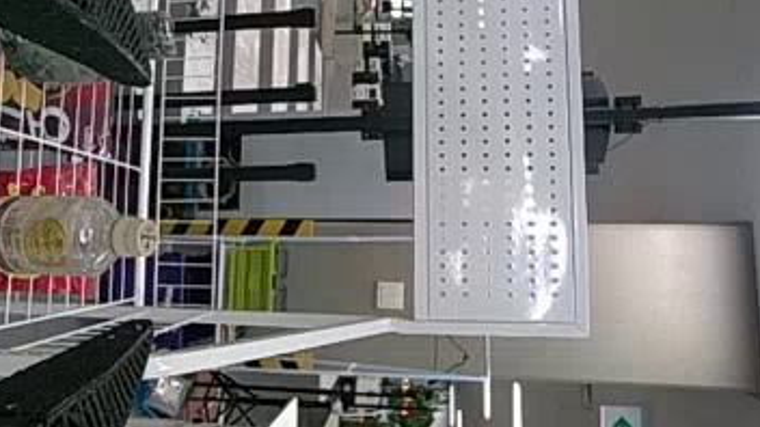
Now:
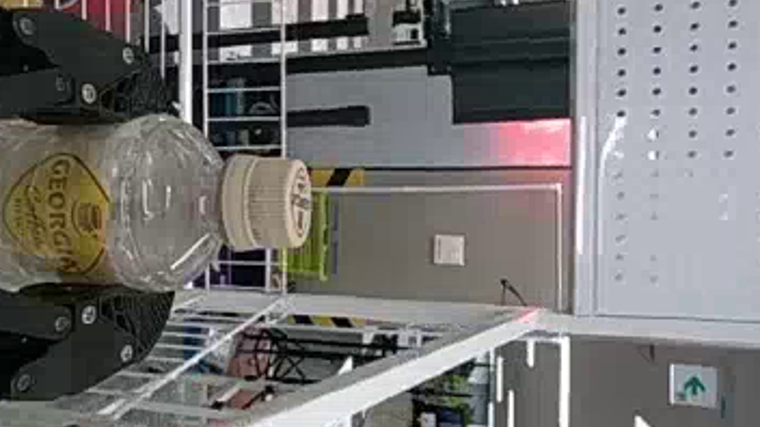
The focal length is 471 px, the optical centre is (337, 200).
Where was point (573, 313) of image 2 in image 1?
[415, 318]
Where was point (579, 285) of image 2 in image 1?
[417, 299]
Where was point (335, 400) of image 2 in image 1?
[224, 351]
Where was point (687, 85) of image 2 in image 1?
[482, 164]
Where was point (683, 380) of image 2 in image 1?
[612, 421]
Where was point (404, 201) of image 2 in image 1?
[350, 250]
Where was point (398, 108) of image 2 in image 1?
[345, 165]
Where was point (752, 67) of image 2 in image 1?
[519, 155]
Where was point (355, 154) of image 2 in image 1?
[304, 206]
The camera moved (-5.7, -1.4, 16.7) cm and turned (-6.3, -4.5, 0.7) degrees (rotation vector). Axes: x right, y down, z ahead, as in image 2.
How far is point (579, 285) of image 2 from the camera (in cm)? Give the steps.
Match in image 1: (417, 299)
Lens distortion: small
Without the rotation = (417, 299) rotated by (6.3, 4.5, -0.7) degrees = (455, 246)
Shift in x = 455 - 579 = -124 px
Pixels from centre = 455 - 337 = 118 px
Depth = (focal length × move right - pixels from centre × move ahead) / shift = (471 × (-5.7) - 118 × 16.7) / (-124) = (-2684.7 - 1970.6) / (-124) = -4655.3 / (-124) = 37.5 cm
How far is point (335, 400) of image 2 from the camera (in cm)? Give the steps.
Match in image 1: (224, 351)
Lens distortion: small
Without the rotation = (224, 351) rotated by (6.3, 4.5, -0.7) degrees = (267, 295)
Shift in y = 295 - 400 = -105 px
Pixels from centre = 295 - 200 = 95 px
Depth = (focal length × move down - pixels from centre × move ahead) / shift = (471 × (-1.4) - 95 × 16.7) / (-105) = (-659.4 - 1586.5) / (-105) = -2245.9 / (-105) = 21.4 cm
